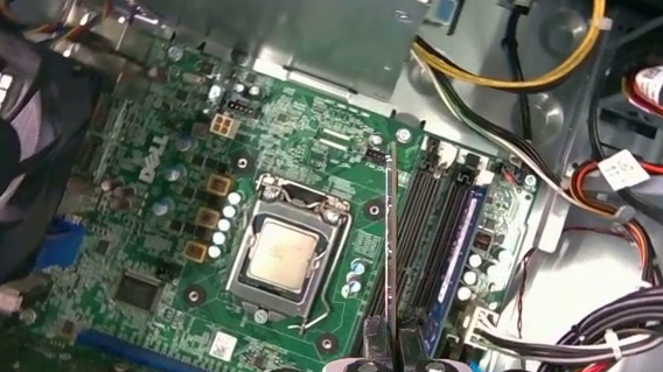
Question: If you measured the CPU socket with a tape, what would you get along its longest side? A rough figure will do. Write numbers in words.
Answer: Seven centimetres

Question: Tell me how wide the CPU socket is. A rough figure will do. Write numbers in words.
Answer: Five centimetres

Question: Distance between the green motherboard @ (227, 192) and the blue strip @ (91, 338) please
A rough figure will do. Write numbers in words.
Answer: Ten centimetres

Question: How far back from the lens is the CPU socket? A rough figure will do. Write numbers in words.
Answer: Twenty-four centimetres

